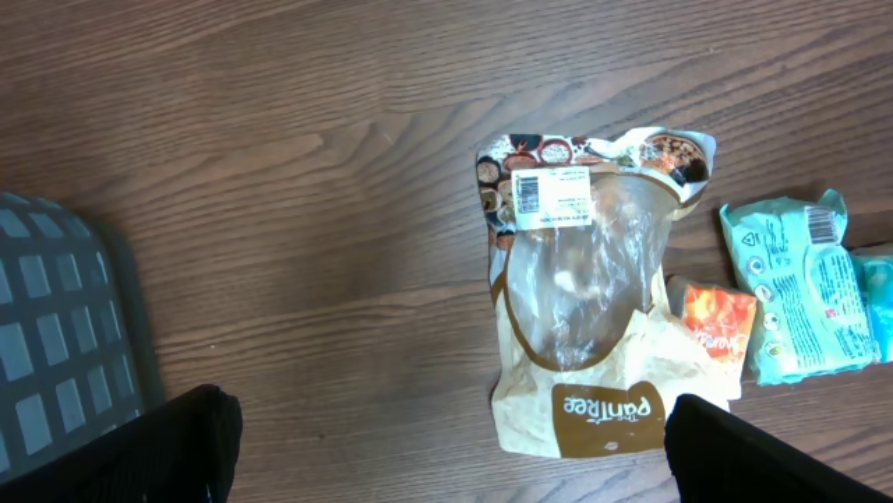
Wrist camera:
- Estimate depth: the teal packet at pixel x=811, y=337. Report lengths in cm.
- 29.1 centimetres
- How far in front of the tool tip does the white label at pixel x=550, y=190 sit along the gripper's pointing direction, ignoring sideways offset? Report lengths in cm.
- 20.4 centimetres
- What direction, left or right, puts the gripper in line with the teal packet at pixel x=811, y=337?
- Right
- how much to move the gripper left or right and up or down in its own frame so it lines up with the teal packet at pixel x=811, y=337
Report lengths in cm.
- Right by 23.6 centimetres, down by 10.5 centimetres
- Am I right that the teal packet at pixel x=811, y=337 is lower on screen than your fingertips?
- No
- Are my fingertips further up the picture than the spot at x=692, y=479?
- Yes
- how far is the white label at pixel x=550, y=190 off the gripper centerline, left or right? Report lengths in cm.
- Right by 6.5 centimetres
